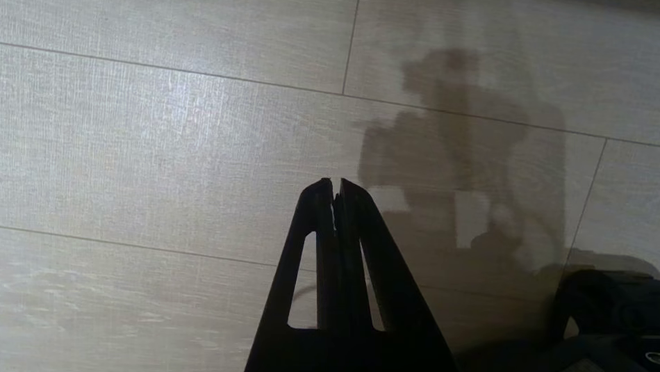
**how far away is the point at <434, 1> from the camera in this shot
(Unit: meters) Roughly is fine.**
The camera is 0.47 m from the point at <434, 1>.

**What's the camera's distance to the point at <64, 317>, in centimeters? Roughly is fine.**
It's 50 cm away.

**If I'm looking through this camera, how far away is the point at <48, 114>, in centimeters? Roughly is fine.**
Around 46 cm.

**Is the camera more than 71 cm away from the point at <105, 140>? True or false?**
False

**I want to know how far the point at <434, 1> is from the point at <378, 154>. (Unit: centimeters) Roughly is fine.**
It comes to 16 cm.

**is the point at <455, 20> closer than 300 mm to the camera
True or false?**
False

